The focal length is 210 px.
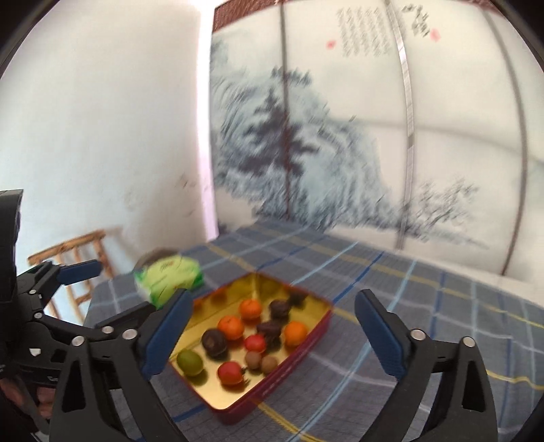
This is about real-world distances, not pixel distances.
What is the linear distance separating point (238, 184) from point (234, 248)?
50.7 centimetres

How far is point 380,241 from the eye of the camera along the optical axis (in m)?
0.739

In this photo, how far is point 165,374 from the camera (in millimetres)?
214

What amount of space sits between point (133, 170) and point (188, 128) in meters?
0.398

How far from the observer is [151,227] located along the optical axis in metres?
0.982

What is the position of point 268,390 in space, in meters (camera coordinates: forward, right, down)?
(0.197, -0.005, 0.191)

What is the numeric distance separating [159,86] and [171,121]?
22.7 centimetres

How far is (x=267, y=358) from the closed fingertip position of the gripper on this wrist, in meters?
0.170

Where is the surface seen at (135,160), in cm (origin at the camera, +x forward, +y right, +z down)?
(83.1, -67.9, -34.3)

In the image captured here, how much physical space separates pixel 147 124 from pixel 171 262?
85.0 cm

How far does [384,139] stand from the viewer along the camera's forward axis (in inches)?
24.35

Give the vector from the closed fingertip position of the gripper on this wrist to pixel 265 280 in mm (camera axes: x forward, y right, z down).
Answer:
(266, -15, 60)

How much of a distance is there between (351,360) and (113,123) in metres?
1.192

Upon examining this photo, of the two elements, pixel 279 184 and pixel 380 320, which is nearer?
pixel 380 320

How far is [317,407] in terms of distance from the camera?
0.597ft

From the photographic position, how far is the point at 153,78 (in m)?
0.746

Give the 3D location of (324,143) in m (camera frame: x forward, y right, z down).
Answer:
(0.744, 0.201, -0.333)

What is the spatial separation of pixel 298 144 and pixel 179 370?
2.725 feet

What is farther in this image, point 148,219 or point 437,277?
point 148,219

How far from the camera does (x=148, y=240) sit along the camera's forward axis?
982 mm

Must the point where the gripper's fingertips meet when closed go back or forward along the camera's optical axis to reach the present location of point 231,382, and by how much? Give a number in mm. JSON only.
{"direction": "forward", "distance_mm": 76}

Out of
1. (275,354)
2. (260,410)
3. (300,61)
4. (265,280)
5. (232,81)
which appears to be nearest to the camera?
(260,410)

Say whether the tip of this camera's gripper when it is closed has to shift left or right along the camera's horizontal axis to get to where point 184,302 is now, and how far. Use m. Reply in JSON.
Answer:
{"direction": "left", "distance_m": 0.046}

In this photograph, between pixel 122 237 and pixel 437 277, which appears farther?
pixel 122 237

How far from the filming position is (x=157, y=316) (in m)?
0.076

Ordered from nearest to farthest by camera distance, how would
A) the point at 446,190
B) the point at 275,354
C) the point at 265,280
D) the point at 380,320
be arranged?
the point at 380,320
the point at 275,354
the point at 265,280
the point at 446,190

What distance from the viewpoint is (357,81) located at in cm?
58.5
